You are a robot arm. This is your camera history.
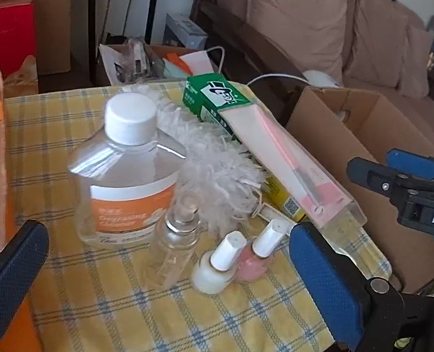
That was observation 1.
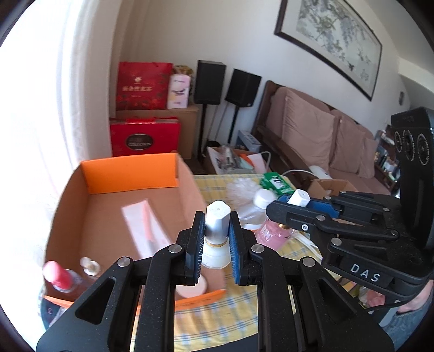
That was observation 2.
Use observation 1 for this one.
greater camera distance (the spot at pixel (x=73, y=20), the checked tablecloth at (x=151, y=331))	the spot at pixel (x=73, y=20)
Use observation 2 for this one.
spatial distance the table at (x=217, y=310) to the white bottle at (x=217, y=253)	6.7 inches
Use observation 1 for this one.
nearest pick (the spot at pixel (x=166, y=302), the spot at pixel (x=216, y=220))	the spot at pixel (x=166, y=302)
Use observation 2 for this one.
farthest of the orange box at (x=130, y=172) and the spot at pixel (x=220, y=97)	the spot at pixel (x=220, y=97)
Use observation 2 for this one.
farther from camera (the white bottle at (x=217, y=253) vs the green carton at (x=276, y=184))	the green carton
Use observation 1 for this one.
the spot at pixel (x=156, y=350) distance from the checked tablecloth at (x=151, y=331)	0.6 inches
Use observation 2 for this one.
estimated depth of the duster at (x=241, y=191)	14.8 inches
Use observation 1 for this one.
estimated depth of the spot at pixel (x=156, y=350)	7.2 inches
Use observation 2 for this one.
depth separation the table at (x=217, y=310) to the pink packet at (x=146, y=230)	3.8 inches
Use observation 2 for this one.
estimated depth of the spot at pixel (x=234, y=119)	41.9 inches
